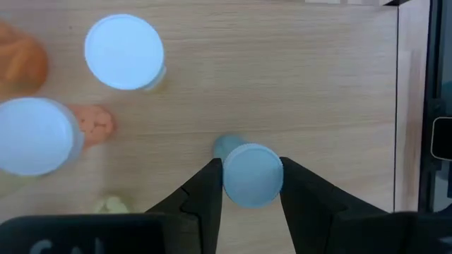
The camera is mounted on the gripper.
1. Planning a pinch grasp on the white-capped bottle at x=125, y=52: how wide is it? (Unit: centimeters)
I'd say 2.6 centimeters.
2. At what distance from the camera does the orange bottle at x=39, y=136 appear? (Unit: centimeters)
7.3 centimeters, roughly.
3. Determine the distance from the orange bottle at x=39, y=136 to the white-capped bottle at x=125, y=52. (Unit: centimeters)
That's roughly 3.9 centimeters.
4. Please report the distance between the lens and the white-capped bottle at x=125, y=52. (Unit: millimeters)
About 76 millimeters from the camera.
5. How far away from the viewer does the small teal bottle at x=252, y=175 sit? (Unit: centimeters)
About 9.4 centimeters.
